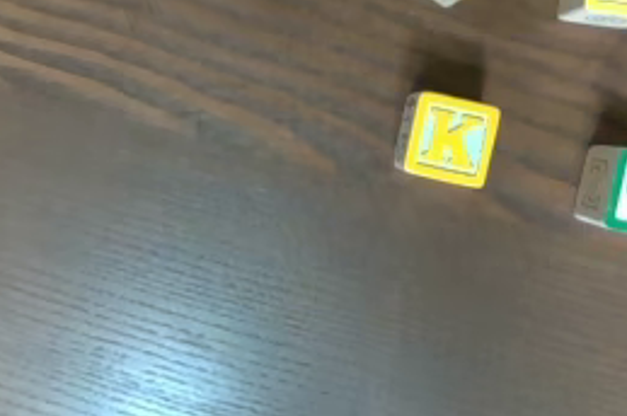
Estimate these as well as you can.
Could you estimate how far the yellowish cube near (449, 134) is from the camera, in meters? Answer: 0.285 meters
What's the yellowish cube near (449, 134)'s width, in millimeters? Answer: 33 millimeters
